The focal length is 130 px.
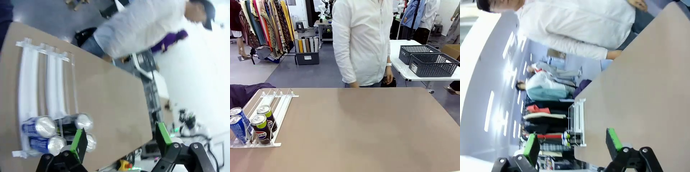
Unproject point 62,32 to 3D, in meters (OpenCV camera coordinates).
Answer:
(-0.896, -0.973, 1.822)

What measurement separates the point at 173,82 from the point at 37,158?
450.2cm

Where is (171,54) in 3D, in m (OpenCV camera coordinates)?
(2.010, -1.423, 4.423)

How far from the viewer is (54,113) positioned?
0.419m

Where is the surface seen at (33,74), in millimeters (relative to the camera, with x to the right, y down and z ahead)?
(-293, -64, 386)

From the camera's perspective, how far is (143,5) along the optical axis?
61.5 cm

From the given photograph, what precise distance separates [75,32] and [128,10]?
5.739 ft

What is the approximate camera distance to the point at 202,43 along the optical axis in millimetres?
3773

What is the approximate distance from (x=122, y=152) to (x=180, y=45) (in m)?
4.771

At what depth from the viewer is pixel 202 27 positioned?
3.800 meters

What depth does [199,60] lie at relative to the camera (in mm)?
3783

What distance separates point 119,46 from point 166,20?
34.5 centimetres

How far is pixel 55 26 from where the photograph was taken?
5.609 ft

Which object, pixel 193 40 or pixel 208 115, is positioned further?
pixel 193 40

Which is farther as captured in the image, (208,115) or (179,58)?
(179,58)

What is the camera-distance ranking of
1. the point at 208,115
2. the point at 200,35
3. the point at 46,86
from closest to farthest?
1. the point at 46,86
2. the point at 208,115
3. the point at 200,35

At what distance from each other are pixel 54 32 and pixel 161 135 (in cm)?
209.2

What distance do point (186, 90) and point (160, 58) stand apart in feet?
5.145

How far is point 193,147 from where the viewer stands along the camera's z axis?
8.5 centimetres

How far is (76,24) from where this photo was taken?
2175 mm

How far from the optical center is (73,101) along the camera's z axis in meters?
0.519

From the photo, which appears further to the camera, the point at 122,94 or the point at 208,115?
the point at 208,115

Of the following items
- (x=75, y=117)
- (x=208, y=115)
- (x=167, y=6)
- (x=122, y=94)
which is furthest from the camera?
(x=208, y=115)
